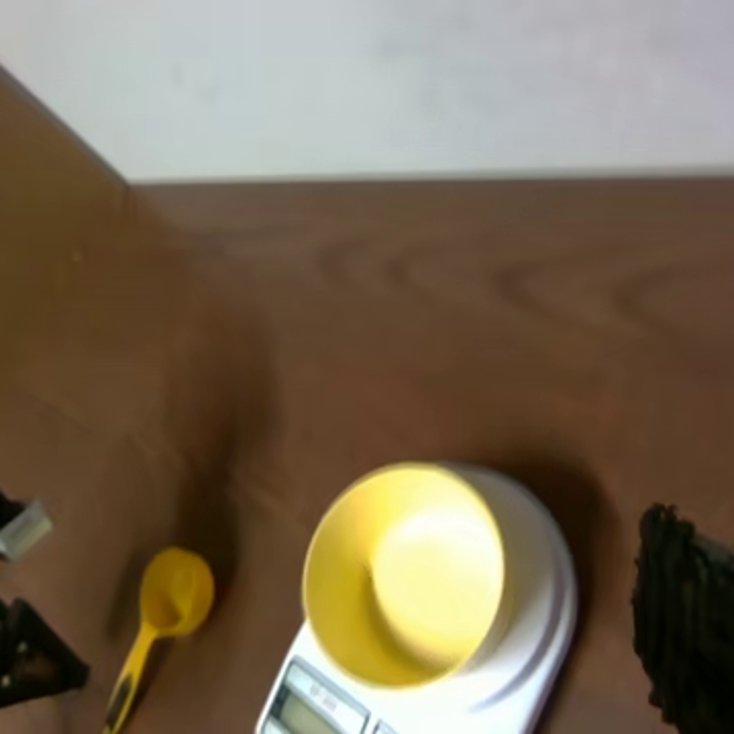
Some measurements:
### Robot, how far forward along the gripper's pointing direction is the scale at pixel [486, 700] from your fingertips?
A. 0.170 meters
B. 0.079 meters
A. 0.170 meters

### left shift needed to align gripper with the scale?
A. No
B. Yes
A. No

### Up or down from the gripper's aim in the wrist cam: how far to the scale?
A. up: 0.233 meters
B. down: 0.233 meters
B. down: 0.233 meters

